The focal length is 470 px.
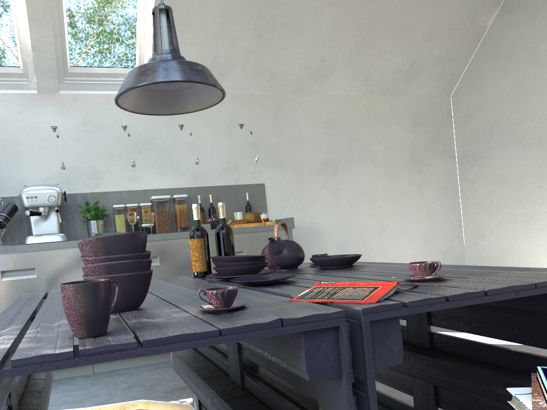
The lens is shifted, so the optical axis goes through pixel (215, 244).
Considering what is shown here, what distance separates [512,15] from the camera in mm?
4528

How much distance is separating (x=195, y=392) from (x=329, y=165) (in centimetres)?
351

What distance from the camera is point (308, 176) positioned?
4.78 metres

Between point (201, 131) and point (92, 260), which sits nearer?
point (92, 260)

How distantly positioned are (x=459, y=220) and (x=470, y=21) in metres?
2.08

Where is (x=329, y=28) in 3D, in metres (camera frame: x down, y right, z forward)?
(-2.00, 1.08, 4.33)

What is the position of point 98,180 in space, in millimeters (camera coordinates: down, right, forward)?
(-573, -1045, 4169)

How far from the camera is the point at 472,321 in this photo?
1.67m

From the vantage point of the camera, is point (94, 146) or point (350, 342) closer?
point (350, 342)

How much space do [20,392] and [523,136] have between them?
4.94 m

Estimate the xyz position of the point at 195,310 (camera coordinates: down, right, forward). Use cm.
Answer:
(16, -5, 117)

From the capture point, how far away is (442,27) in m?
4.64

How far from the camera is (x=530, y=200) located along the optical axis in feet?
14.9

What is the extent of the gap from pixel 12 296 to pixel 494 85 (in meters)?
5.00

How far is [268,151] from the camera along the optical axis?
4656 millimetres

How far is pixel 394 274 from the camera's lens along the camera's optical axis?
5.31 ft

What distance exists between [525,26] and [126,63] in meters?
3.77

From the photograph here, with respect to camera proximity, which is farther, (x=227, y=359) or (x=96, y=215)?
(x=96, y=215)

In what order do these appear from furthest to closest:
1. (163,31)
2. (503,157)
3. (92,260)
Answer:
(503,157) → (163,31) → (92,260)

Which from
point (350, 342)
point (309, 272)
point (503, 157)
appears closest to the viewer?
point (350, 342)

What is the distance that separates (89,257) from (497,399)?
1.33 metres

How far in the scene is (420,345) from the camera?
1.92m

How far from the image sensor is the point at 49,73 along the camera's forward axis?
3944 millimetres
